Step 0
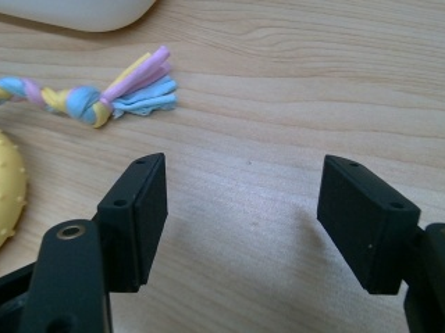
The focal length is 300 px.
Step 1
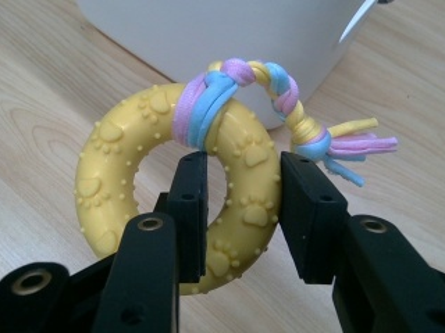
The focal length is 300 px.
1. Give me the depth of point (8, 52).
~292 mm
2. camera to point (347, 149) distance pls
~132 mm
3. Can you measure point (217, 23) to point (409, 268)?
~167 mm
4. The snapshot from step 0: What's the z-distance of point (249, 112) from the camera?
~139 mm
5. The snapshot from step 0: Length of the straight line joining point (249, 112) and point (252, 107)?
~4 mm
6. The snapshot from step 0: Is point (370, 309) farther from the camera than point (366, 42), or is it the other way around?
Point (366, 42)
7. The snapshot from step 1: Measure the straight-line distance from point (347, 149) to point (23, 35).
~331 mm
